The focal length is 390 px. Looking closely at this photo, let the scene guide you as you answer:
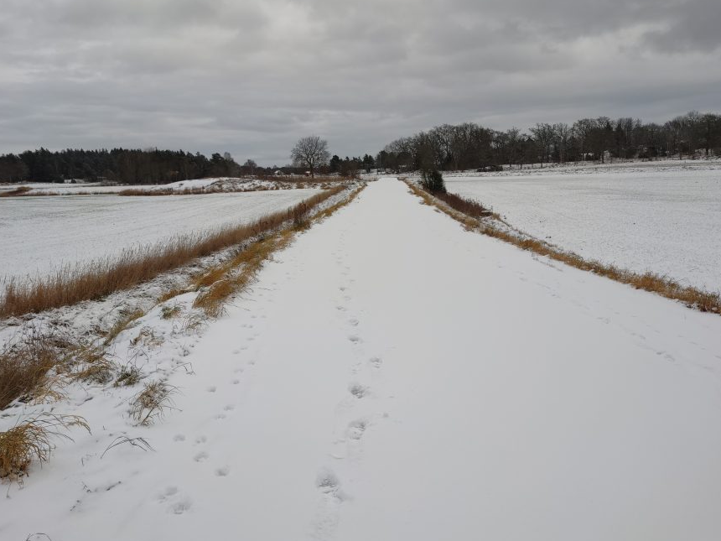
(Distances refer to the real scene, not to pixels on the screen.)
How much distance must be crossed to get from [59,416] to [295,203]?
3386cm

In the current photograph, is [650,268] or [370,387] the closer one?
[370,387]

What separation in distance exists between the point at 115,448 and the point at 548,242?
1739 centimetres

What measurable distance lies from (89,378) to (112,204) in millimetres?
44290

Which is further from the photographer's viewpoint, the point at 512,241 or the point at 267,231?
the point at 267,231

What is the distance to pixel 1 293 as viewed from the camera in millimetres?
10365

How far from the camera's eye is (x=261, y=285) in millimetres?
9596

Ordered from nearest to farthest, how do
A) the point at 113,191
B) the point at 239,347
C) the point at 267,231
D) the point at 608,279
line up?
the point at 239,347 → the point at 608,279 → the point at 267,231 → the point at 113,191

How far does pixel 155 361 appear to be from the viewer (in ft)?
18.7

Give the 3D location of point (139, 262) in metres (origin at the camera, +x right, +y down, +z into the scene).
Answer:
(-6.97, -0.29, 12.27)

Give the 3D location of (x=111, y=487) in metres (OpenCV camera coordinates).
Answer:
(-2.14, 1.86, 3.42)

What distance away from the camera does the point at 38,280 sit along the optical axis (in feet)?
36.8

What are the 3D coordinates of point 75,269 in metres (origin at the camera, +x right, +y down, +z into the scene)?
(-9.27, -0.06, 12.62)

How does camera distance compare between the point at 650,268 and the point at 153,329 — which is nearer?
the point at 153,329

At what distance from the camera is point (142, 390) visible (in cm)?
495

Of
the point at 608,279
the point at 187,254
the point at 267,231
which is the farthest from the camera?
the point at 267,231

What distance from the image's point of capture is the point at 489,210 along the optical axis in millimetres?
26850

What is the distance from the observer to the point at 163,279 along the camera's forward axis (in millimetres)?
11802

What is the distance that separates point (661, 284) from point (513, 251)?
4.85m

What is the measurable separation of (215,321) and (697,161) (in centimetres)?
10205

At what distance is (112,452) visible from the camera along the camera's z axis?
385cm

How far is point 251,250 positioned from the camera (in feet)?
45.0

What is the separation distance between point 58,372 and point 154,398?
6.81 ft
